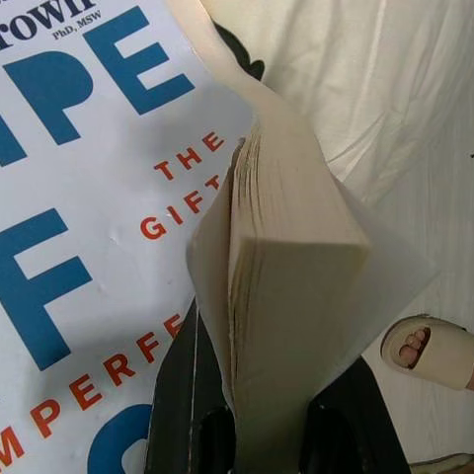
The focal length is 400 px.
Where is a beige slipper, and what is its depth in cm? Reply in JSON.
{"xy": [446, 360], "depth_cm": 66.0}
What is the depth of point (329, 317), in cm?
6.0
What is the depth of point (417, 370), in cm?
66.5
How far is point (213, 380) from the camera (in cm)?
6.4
